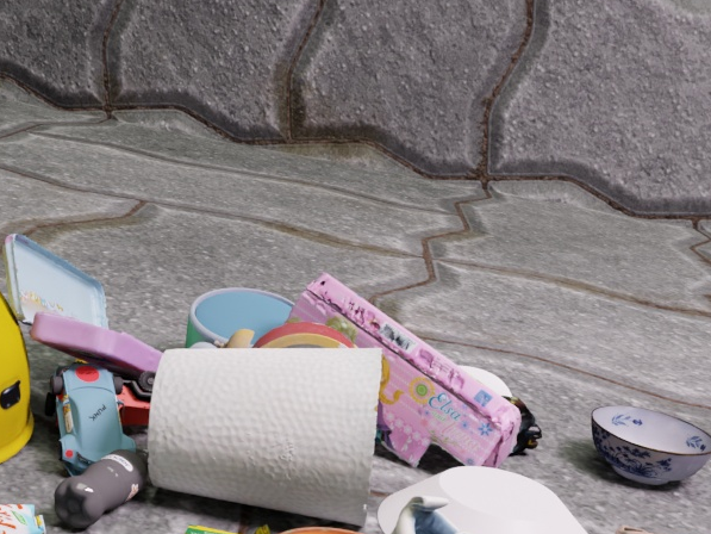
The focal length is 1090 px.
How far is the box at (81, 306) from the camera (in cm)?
95.8
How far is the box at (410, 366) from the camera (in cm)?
96.8
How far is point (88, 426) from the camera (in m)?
0.83
